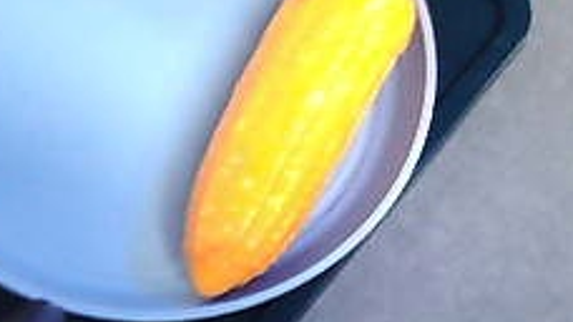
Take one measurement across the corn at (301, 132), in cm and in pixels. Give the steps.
Actual span ≈ 4.7 cm
Endpoints: (232, 93), (344, 156)
Span in pixels = √((344 - 232)² + (156 - 93)²) = 129 px
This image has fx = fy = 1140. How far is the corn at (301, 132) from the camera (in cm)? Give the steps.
Depth = focal length · actual span / span in pixels = 1140 · 4.7 / 129 = 41.5 cm
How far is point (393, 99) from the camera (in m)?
0.441
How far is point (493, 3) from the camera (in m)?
0.480
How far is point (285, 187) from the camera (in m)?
0.399
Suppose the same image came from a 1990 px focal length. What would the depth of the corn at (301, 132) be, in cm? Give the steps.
Depth = focal length · actual span / span in pixels = 1990 · 4.7 / 129 = 72.5 cm
